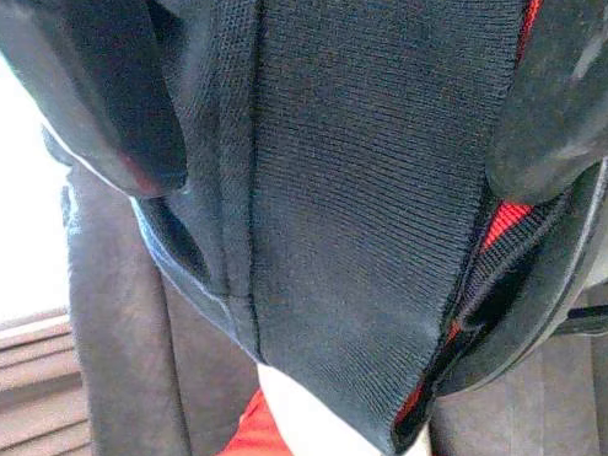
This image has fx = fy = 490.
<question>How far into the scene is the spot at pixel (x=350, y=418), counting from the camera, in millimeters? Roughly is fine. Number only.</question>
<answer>139</answer>
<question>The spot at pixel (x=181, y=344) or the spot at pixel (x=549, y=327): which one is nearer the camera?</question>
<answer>spot at pixel (x=549, y=327)</answer>
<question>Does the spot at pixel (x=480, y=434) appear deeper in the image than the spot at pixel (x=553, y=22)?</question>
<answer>Yes</answer>
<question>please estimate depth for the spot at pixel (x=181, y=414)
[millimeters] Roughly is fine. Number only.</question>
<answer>897</answer>
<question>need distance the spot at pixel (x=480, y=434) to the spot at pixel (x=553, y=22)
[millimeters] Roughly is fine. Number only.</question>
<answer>560</answer>
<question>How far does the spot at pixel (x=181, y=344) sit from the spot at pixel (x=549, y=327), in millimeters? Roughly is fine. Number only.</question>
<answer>854</answer>
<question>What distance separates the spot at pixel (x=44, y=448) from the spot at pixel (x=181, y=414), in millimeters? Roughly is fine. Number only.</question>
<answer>412</answer>
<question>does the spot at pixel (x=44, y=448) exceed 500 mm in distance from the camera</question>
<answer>Yes</answer>
